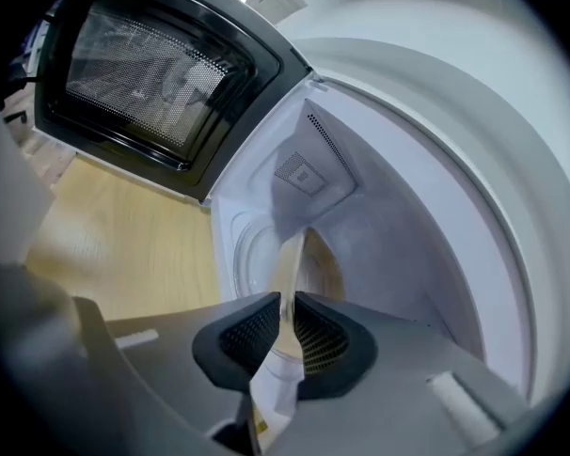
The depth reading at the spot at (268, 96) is 4.6in.
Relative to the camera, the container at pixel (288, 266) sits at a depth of 5.7in.
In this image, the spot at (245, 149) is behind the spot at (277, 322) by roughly 2.2in.
